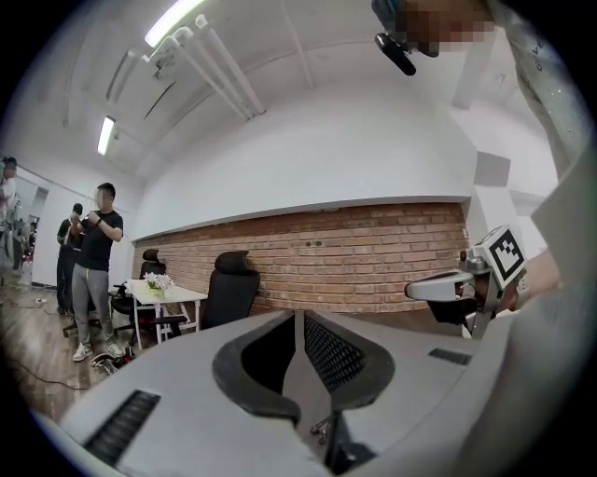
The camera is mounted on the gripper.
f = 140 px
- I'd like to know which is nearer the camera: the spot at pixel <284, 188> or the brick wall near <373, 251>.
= brick wall near <373, 251>
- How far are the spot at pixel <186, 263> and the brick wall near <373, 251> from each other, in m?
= 1.875
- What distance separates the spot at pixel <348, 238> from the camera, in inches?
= 35.2
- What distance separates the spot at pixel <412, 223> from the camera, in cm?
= 78.0
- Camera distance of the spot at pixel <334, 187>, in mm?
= 854
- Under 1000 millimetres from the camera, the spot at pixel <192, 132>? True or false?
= False
